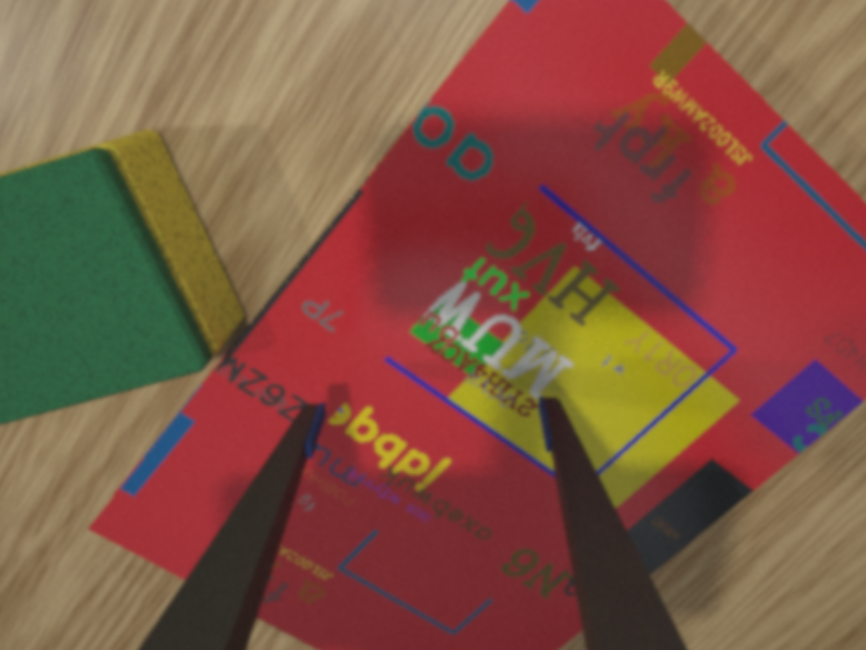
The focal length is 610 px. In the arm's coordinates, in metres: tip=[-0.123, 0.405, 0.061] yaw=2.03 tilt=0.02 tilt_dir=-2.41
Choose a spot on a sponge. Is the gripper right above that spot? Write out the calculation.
Sponge: at (55, 288)
Where the gripper would land: (437, 360)
Error right in the picture ≈ -0.089 m
Error up in the picture ≈ 0.032 m
Picture right, in the arm's axes = (cos(yaw), sin(yaw)) = (cos(2.03), sin(2.03)) = (-0.443, 0.896)
Picture up, in the arm's axes = (-sin(yaw), cos(yaw)) = (-0.896, -0.443)
Move = error right × picture right + error up × picture up = -0.089 × (-0.443, 0.896) + 0.032 × (-0.896, -0.443) = (0.011, -0.094) m
Goal = tip + move = (-0.123, 0.405) + (0.011, -0.094) = (-0.112, 0.311) m
Distance to move = √(0.011² + (-0.094)²) = 0.095 m
Lined up (within 0.02 m)? 0.095 ≥ 0.02, so no
